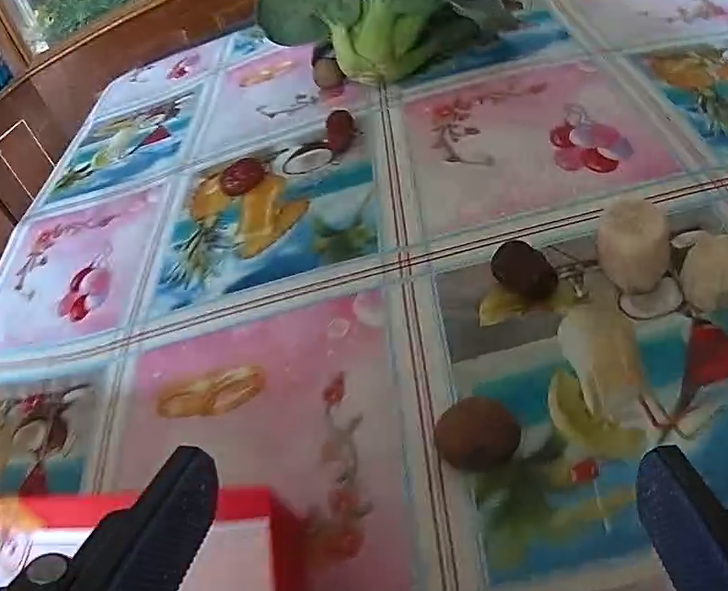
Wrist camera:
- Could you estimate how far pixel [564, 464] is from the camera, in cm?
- 16.2 cm
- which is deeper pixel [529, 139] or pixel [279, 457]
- Pixel [529, 139]
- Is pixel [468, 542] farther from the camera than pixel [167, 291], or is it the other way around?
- Pixel [167, 291]
